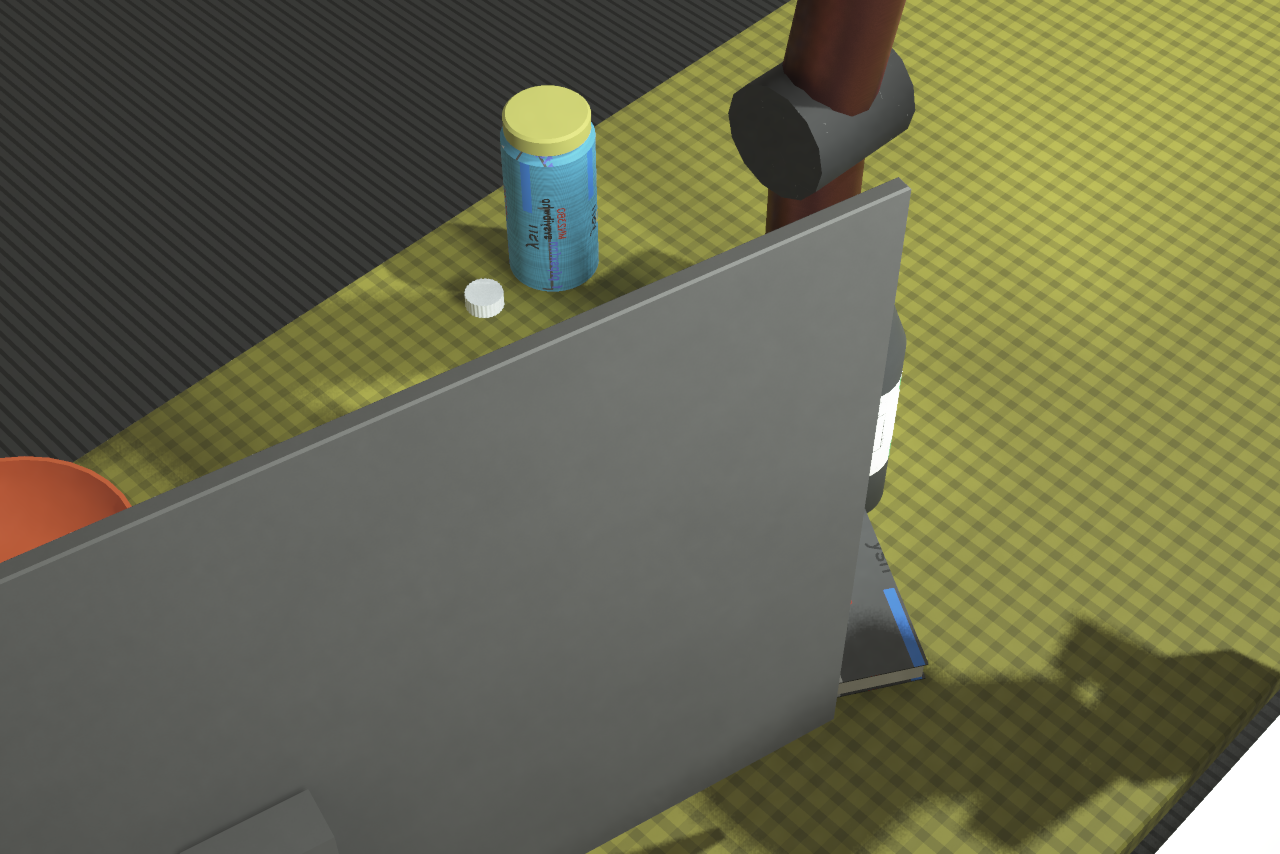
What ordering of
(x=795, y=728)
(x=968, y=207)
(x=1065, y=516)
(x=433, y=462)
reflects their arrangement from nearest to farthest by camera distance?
(x=433, y=462), (x=795, y=728), (x=1065, y=516), (x=968, y=207)

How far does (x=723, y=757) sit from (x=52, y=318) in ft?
6.24

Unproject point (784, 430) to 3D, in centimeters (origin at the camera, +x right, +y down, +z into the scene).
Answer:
(5.9, 0.1, 75.1)

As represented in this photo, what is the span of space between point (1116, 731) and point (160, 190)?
2.03 m

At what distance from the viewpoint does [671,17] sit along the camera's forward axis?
3.03 metres

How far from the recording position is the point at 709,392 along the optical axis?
2.308ft

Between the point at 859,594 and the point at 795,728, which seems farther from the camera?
the point at 859,594

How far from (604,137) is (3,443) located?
1.33 m

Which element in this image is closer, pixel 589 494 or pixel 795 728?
pixel 589 494

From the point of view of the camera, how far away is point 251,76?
9.635 ft

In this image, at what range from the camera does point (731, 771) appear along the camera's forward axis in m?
0.94

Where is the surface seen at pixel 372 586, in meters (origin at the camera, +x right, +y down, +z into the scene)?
(-0.098, 0.058, 0.672)

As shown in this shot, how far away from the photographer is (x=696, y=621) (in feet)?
2.69

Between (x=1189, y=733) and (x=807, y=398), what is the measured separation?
460 millimetres

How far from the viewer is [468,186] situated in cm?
276.6

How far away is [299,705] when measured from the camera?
0.70 metres

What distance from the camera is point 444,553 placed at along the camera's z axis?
26.85 inches

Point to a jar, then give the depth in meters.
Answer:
(550, 187), 1.230 meters
